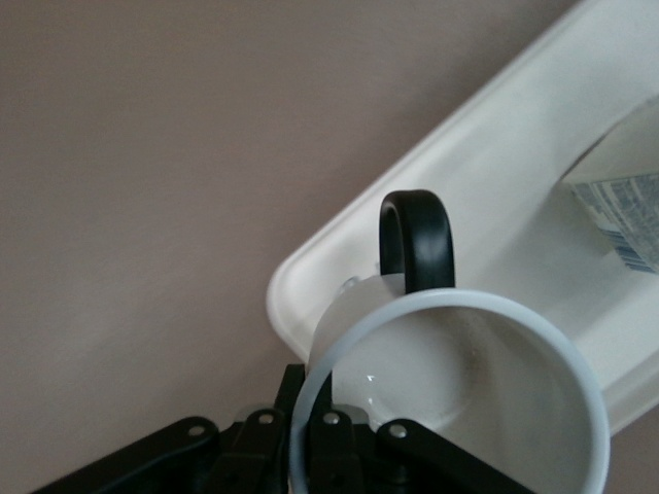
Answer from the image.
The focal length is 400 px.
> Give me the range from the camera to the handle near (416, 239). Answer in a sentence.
Seen from the camera, the handle near (416, 239) lies at a depth of 12.0 cm.
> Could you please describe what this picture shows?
A robot gripper is at a white mug with a black handle, beside a white tray holding an item with a printed label.
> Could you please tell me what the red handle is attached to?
The handle is black, on a mug.
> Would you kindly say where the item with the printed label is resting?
In the white tray.
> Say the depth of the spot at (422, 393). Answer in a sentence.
The estimated depth of the spot at (422, 393) from the camera is 17.7 cm.
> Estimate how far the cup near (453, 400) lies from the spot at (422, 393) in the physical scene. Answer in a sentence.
A straight line from the spot at (422, 393) to the cup near (453, 400) would be 1.4 cm long.
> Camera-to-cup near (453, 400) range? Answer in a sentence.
The estimated depth of the cup near (453, 400) from the camera is 17.6 cm.
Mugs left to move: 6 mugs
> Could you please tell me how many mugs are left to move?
There are 6 mugs left to move.
